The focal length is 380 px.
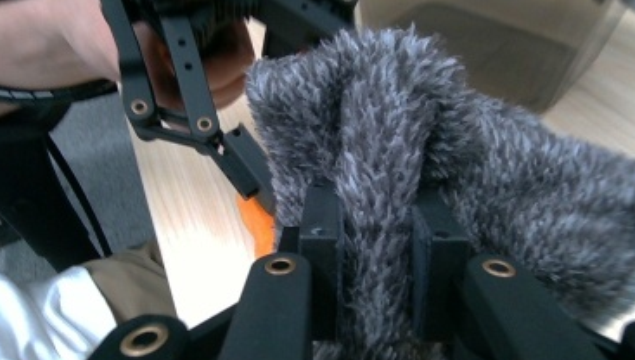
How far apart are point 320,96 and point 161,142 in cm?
29.8

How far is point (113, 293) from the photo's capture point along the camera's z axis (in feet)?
1.122

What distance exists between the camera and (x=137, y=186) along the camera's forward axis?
126.1 cm

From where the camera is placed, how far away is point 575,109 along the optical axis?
0.303 meters

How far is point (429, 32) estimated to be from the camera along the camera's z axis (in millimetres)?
311

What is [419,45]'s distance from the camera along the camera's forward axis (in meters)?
0.080

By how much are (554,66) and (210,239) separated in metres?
0.276

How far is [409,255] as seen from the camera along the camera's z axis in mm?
80

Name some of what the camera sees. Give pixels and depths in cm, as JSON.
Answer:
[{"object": "box", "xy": [500, 30], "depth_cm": 26.4}, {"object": "grey furry cloth", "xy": [448, 179], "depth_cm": 8.9}]

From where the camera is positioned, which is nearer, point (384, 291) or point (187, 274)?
point (384, 291)

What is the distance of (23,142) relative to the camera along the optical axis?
1.186ft

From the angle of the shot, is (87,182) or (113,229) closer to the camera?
(113,229)

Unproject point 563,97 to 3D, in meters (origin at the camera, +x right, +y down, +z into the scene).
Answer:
(0.211, -0.071, 0.314)

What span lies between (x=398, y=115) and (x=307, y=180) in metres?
0.028

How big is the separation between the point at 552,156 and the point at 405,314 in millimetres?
50

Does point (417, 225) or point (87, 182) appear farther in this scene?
point (87, 182)

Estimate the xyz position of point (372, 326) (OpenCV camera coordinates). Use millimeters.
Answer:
(12, 30, 78)

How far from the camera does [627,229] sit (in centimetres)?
8.3
